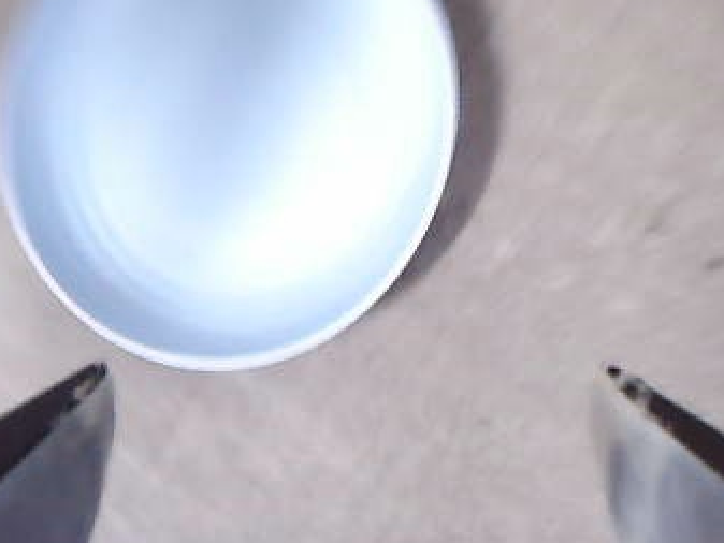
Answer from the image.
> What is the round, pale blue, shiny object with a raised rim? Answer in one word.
Dish
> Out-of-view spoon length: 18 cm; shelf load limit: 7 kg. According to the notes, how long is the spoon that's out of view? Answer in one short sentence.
The spoon is 18 cm long.
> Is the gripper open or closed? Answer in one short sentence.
The gripper is open.
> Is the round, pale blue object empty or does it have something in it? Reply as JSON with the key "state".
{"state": "empty"}
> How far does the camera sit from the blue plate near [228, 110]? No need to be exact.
40 cm.
